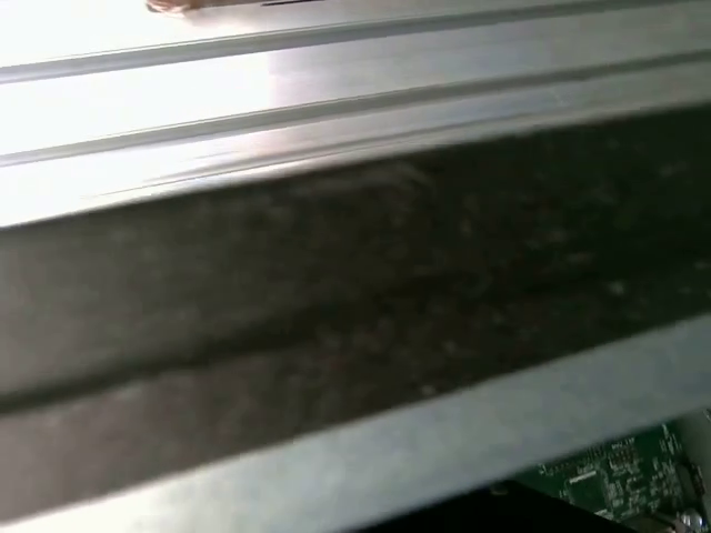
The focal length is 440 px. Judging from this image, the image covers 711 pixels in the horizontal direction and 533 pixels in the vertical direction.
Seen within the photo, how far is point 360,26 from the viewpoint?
215mm

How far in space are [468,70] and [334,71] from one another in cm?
6.8

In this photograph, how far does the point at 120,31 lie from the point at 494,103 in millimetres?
180

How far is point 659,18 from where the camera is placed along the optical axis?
0.806ft

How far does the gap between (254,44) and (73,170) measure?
9.9 centimetres

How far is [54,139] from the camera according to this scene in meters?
0.185

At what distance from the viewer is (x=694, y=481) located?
18.3 centimetres

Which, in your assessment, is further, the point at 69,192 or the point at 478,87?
the point at 478,87

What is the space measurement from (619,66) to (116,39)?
255 millimetres

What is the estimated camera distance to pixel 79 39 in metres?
0.191

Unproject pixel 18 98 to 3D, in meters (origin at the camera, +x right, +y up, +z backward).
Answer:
(-0.143, 0.074, -0.185)

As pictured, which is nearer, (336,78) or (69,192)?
(69,192)

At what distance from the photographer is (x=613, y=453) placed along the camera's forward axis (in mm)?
181

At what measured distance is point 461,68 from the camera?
221mm

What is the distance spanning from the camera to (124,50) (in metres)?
0.194

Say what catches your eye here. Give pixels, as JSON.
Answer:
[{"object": "lighter grey strip", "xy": [367, 443]}, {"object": "wide dark band", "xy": [367, 288]}]

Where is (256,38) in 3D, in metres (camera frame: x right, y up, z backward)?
(-0.047, 0.110, -0.205)
